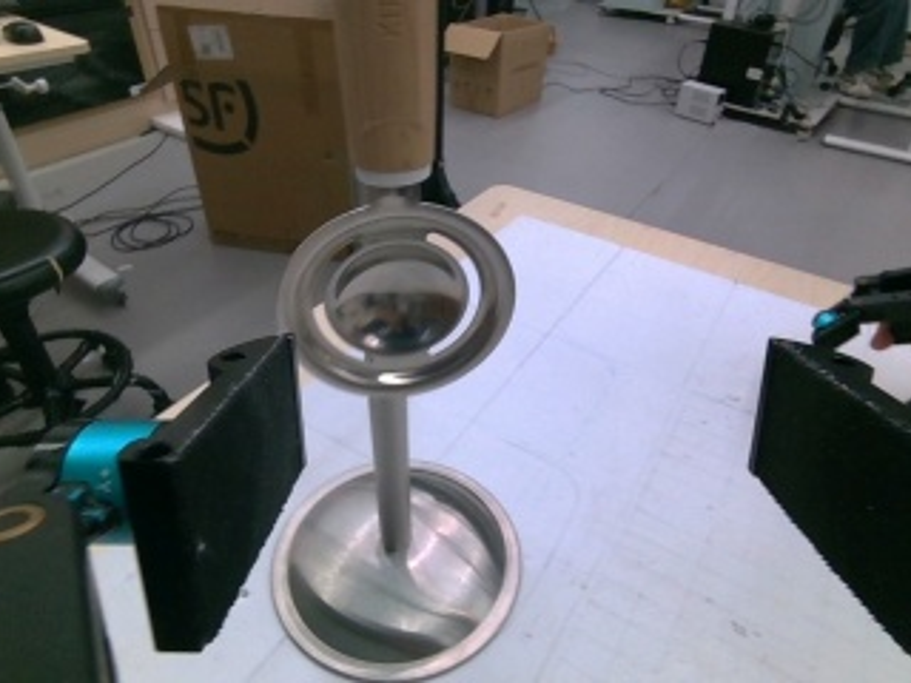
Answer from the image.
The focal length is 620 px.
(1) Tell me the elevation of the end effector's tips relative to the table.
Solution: 258 mm
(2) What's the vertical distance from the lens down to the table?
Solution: 333 mm
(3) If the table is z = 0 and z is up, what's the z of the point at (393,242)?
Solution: 245 mm
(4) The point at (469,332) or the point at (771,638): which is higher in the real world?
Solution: the point at (469,332)
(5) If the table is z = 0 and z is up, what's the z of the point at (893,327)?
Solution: 89 mm
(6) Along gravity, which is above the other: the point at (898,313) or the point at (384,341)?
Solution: the point at (384,341)
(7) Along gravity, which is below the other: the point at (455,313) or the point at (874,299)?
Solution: the point at (874,299)
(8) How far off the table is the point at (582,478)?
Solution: 0 mm
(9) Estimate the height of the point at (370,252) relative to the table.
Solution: 242 mm
